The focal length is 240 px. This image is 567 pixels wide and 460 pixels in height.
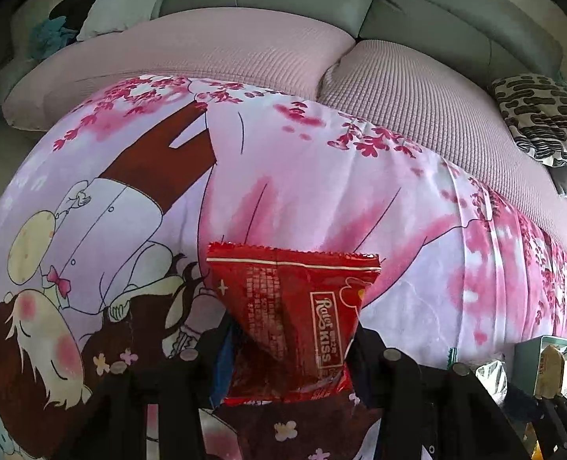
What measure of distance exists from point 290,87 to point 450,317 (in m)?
0.322

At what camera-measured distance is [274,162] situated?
0.173 meters

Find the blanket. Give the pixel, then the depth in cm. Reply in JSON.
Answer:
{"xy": [328, 181], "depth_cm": 17.1}

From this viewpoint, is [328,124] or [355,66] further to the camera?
[355,66]

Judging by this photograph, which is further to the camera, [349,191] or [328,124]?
[328,124]

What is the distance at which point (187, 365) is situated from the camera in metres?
0.067

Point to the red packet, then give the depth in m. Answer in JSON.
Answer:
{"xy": [292, 315], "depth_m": 0.084}

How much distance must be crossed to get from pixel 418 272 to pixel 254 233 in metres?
0.111

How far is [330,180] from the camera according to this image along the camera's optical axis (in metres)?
0.172

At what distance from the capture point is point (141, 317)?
109mm

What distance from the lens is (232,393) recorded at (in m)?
0.086

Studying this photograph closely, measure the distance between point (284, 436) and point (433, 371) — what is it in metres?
0.083

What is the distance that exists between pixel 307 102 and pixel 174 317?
9.08 inches

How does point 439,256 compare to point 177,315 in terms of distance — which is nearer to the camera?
point 177,315

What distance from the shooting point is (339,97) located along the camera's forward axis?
28.9 centimetres

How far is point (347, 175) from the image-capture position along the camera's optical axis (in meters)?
0.178

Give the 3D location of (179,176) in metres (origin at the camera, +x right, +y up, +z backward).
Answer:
(-0.071, 0.038, -0.153)

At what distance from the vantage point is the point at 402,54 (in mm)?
425

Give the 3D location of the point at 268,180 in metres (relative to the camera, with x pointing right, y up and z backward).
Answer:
(-0.010, 0.034, -0.162)
